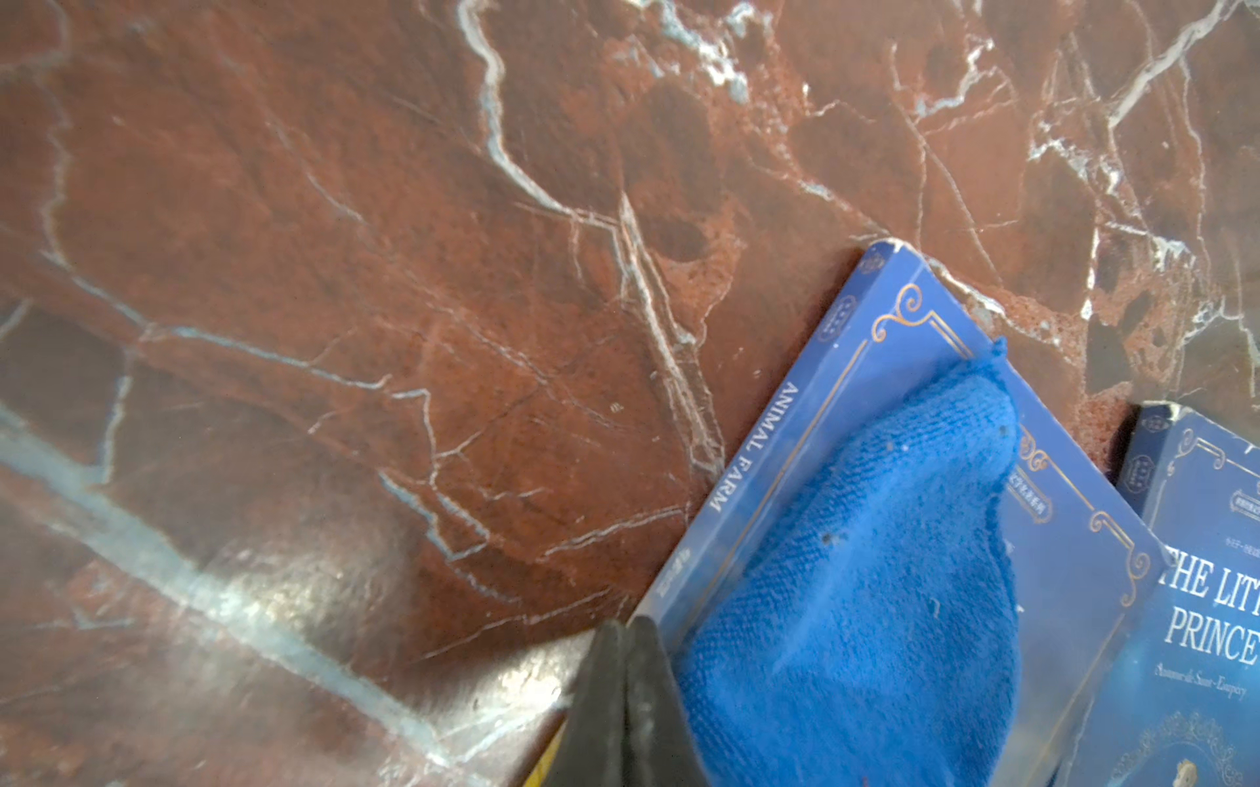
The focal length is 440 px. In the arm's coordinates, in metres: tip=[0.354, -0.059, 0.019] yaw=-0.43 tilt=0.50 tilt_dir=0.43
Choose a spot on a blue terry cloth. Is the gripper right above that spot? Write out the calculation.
Blue terry cloth: at (850, 667)
Going straight down, the gripper lands at: (612, 611)
Gap right in the image ≈ 0.059 m
Gap up in the image ≈ -0.019 m
Image right, in the arm's axes = (cos(yaw), sin(yaw)) = (cos(-0.43), sin(-0.43)) = (0.909, -0.417)
Image up, in the arm's axes = (-sin(yaw), cos(yaw)) = (0.417, 0.909)
Move = gap right · image right + gap up · image up = 0.059 · (0.909, -0.417) + (-0.019) · (0.417, 0.909) = (0.046, -0.042) m
Goal = tip + move = (0.354, -0.059) + (0.046, -0.042) = (0.400, -0.101) m
Length of the move = √(0.046² + (-0.042)²) = 0.062 m
Lined up (within 0.02 m)? 0.062 ≥ 0.02, so no
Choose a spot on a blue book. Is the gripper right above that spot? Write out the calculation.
Blue book: at (894, 332)
Going straight down, the gripper lands at: (612, 611)
Gap right in the image ≈ 0.074 m
Gap up in the image ≈ 0.061 m
Image right, in the arm's axes = (cos(yaw), sin(yaw)) = (cos(-0.43), sin(-0.43)) = (0.909, -0.417)
Image up, in the arm's axes = (-sin(yaw), cos(yaw)) = (0.417, 0.909)
Move = gap right · image right + gap up · image up = 0.074 · (0.909, -0.417) + 0.061 · (0.417, 0.909) = (0.093, 0.025) m
Goal = tip + move = (0.354, -0.059) + (0.093, 0.025) = (0.447, -0.034) m
Length of the move = √(0.093² + 0.025²) = 0.096 m
Lined up (within 0.02 m)? 0.096 ≥ 0.02, so no
